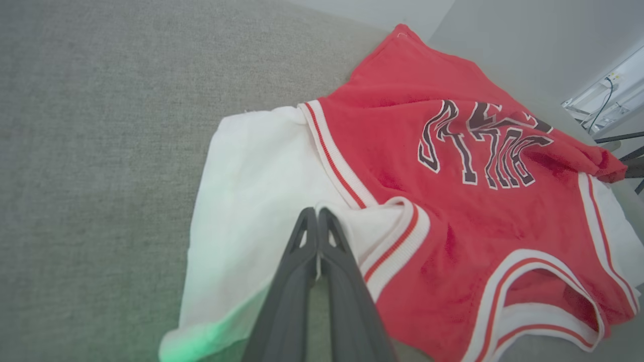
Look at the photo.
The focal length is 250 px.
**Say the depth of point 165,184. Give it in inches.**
4.7 inches

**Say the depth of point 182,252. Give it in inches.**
4.3 inches

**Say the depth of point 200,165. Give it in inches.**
5.1 inches

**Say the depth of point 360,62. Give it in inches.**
9.0 inches

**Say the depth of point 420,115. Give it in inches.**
7.4 inches

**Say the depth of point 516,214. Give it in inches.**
7.5 inches

